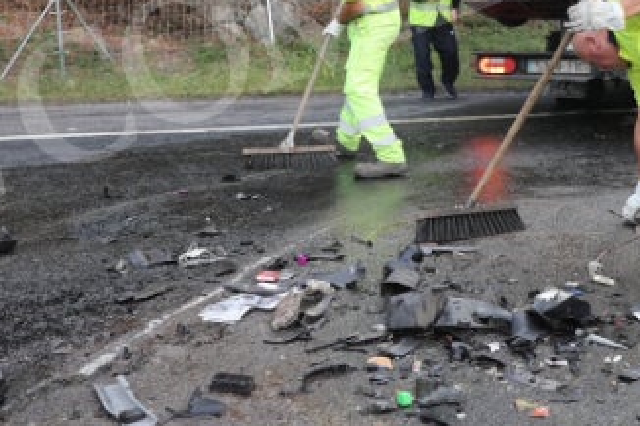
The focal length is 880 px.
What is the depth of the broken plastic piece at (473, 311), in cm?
336.1
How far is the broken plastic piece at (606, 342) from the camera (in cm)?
324.2
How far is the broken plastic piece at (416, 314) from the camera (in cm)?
330.6
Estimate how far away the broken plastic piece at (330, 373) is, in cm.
305.3
